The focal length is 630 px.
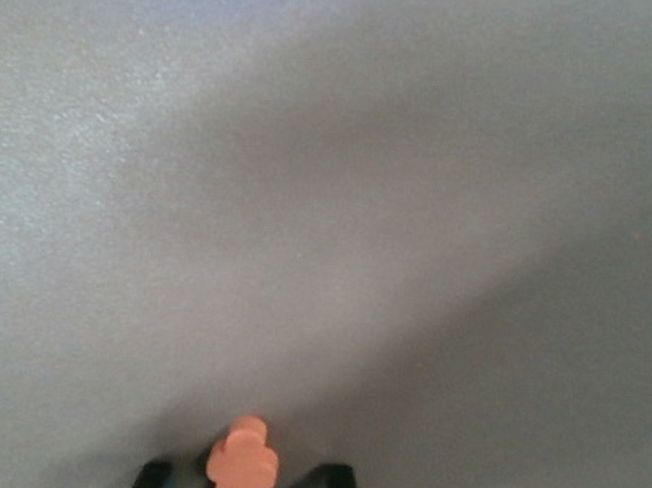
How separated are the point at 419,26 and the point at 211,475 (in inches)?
4.37

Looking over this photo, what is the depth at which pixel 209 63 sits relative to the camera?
0.135 metres

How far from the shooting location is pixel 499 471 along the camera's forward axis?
15.4 cm

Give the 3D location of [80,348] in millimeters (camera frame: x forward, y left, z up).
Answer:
(145, 59, -25)

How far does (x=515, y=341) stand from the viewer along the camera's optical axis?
5.83 inches

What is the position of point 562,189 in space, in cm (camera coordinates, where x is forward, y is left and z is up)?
(14.3, -5.2, 1.2)

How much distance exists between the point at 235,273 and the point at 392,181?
0.041 meters

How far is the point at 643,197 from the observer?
5.65 inches

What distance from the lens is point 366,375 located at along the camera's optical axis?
5.84 inches

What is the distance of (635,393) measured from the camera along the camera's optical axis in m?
0.151

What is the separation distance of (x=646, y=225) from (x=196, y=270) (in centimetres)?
10.2

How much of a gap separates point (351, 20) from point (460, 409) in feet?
0.304

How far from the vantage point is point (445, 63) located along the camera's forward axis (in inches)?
5.40

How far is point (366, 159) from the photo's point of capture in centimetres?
14.0

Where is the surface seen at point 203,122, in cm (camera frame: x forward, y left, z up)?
(13.7, 2.7, 2.7)

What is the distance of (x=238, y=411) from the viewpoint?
149mm

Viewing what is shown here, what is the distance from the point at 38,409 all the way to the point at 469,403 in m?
0.105

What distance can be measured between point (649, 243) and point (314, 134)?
3.13 inches
